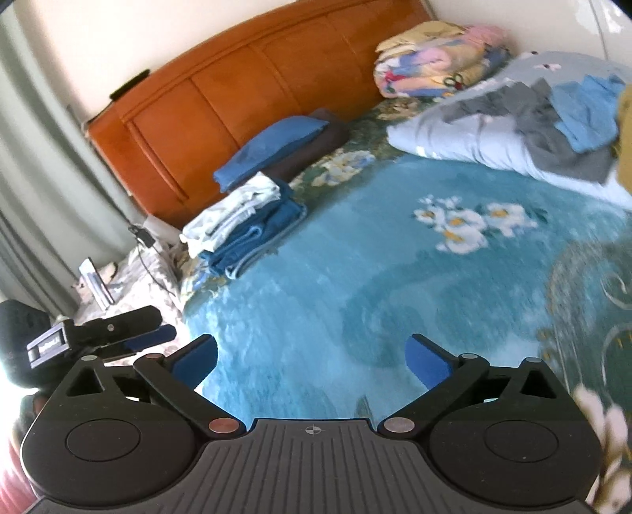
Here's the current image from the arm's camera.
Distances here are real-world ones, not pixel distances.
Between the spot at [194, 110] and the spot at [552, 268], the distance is 112.3 cm.
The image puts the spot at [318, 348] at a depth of 39.8 cm.
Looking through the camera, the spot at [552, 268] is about 28.5 cm away.
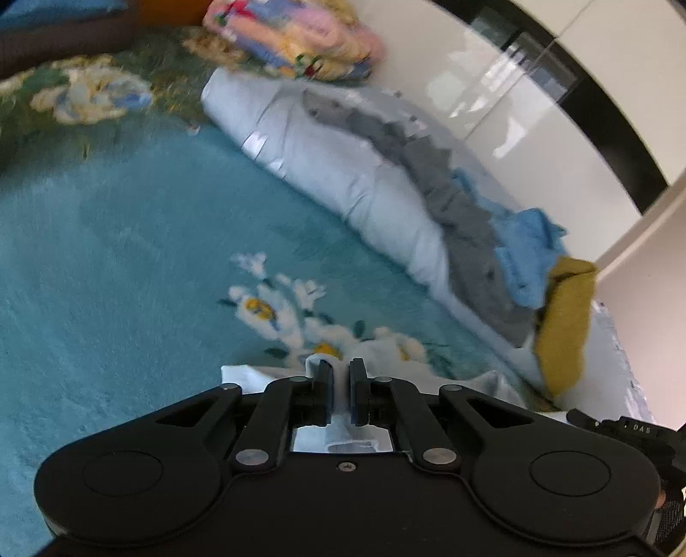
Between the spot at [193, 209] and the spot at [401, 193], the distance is 25.1 cm.
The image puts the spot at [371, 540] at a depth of 3.9 cm.
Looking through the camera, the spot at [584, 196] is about 132.3 cm away.
